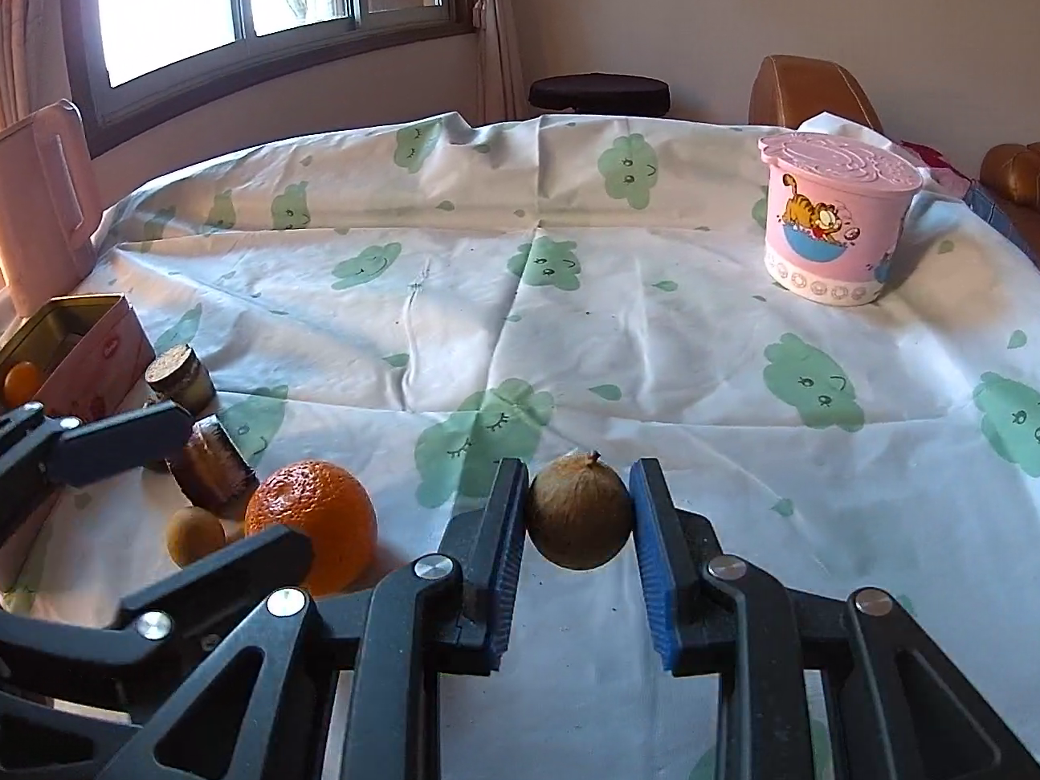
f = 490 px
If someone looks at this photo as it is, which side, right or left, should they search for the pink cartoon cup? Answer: Right.
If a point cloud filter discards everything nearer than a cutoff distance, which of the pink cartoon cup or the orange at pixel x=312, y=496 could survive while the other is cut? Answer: The pink cartoon cup.
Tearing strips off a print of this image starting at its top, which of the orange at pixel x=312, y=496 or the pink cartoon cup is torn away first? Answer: The pink cartoon cup.
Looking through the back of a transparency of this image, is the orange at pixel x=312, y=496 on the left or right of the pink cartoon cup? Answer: Right.
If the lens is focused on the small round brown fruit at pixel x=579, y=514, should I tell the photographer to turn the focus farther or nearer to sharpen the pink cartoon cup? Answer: Farther.
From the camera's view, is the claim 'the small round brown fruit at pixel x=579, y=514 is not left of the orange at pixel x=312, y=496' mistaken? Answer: No.
